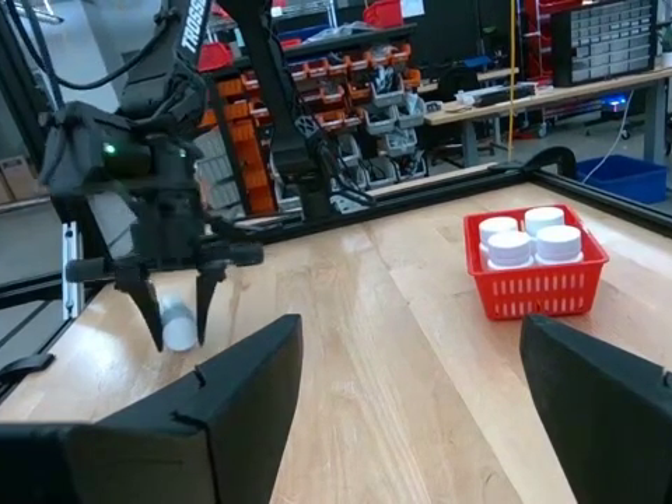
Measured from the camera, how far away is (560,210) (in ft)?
1.384

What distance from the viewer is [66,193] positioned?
0.391 m

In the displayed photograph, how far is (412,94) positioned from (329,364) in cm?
207.6

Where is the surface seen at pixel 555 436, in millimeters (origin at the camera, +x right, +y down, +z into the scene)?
(44, 37, 87)

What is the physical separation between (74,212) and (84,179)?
1.195ft

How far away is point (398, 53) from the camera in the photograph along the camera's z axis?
2168mm

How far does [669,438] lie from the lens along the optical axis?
57mm

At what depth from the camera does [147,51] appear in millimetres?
490

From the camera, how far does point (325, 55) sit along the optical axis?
2199 millimetres

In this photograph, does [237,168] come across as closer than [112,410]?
No

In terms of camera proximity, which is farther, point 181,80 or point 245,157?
point 245,157

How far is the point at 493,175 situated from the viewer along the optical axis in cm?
78.2

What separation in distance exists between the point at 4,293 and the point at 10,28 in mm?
396

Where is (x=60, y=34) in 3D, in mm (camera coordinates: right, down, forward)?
(-2806, -2231, 4789)

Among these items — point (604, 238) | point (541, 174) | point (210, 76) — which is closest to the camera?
point (604, 238)

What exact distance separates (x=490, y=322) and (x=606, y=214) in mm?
295

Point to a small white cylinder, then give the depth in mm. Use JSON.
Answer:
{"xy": [175, 325], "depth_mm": 474}

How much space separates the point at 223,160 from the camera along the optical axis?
2726mm
